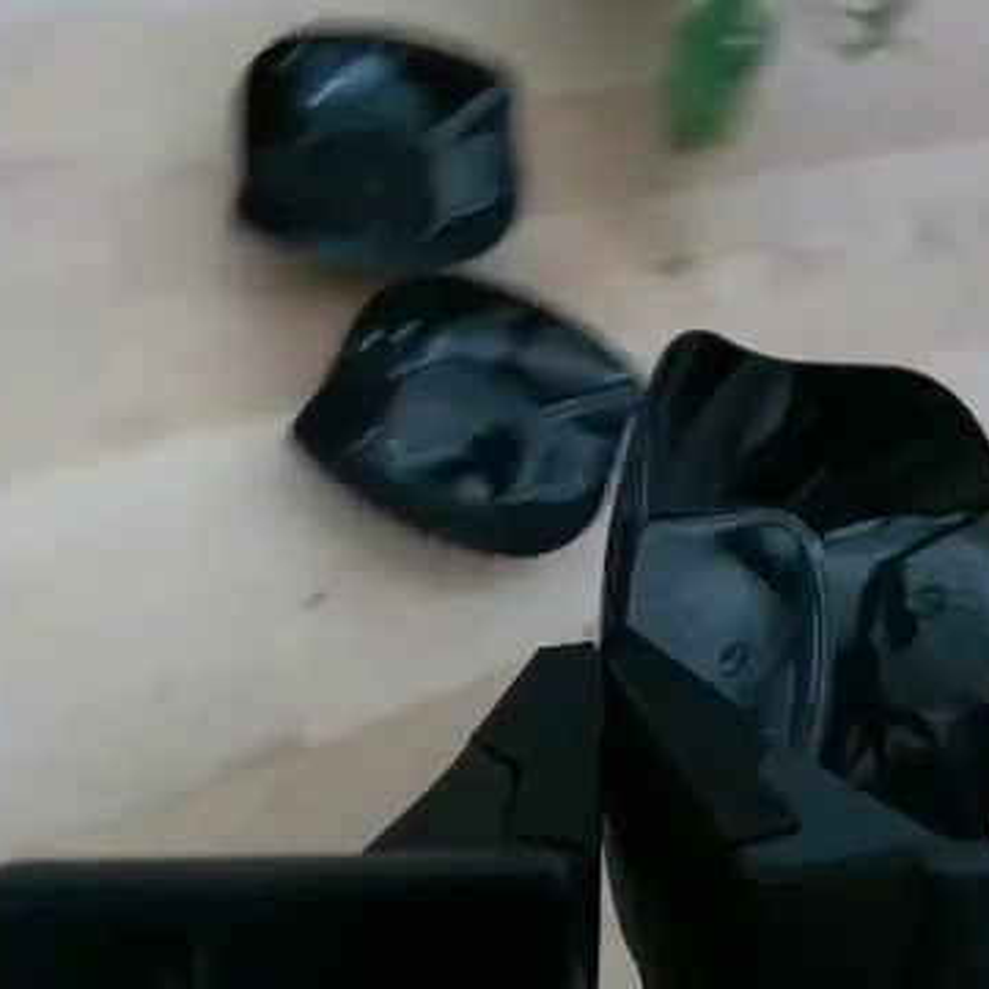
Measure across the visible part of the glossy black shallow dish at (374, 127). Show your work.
Real span ≈ 8.2 cm
Opposite edges: (243, 145), (514, 158)
Apparent span = √((514 − 243)² + (158 − 145)²) = 271 px
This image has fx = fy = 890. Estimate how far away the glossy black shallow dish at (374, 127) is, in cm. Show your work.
Depth = focal length × real span / apparent span = 890 × 8.2 / 271 = 26.9 cm
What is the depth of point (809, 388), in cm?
13.4
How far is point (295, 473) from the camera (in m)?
0.25
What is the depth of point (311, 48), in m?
0.26
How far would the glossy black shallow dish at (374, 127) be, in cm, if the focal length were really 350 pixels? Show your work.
Depth = focal length × real span / apparent span = 350 × 8.2 / 271 = 10.6 cm
